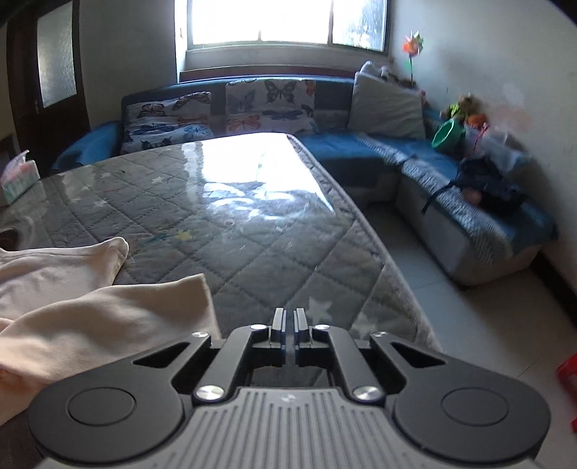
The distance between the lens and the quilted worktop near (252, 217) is 11.2 inches.
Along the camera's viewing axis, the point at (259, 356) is 3.4 inches out.
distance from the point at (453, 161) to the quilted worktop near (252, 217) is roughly 62.4 inches
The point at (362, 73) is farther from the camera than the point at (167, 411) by 63.5 inches.
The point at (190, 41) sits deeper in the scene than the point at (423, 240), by 20.3 inches.
